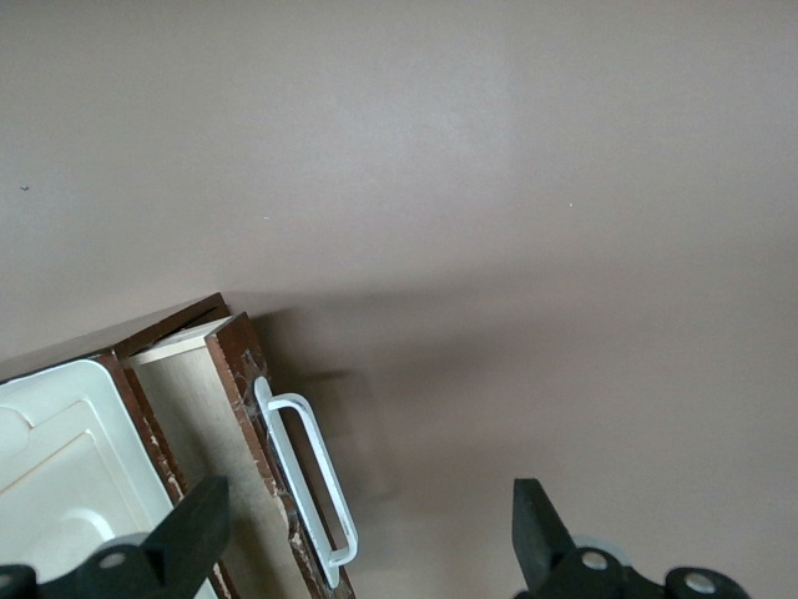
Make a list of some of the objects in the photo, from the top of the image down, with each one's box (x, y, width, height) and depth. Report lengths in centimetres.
brown wooden drawer cabinet: [0, 293, 354, 306]; 39.0 cm
white plastic tray: [0, 361, 172, 221]; 29.8 cm

